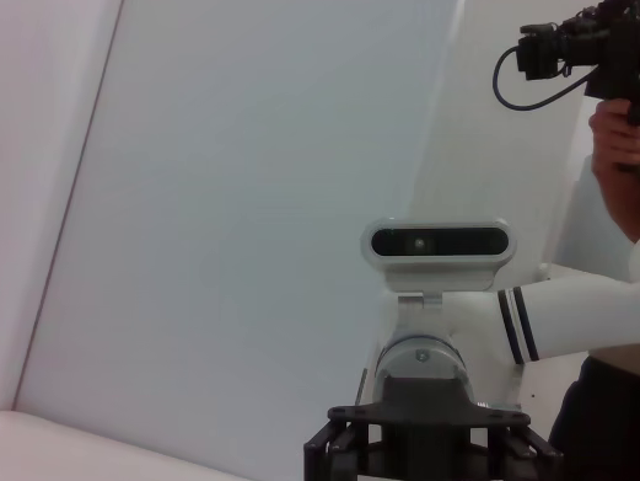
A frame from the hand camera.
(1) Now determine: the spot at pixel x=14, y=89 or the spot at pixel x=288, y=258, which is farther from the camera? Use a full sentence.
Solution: In this photo, of the spot at pixel x=14, y=89 and the spot at pixel x=288, y=258, the more distant one is the spot at pixel x=288, y=258.
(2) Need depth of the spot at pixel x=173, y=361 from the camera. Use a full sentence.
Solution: The spot at pixel x=173, y=361 lies at roughly 90 centimetres from the camera.
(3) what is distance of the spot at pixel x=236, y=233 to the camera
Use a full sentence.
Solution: The z-distance from the camera to the spot at pixel x=236, y=233 is 89 centimetres.
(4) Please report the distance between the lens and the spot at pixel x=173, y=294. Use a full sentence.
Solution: The camera's distance to the spot at pixel x=173, y=294 comes out to 90 centimetres.
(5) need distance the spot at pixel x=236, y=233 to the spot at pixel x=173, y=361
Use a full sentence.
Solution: The spot at pixel x=173, y=361 lies at a distance from the spot at pixel x=236, y=233 of about 17 centimetres.
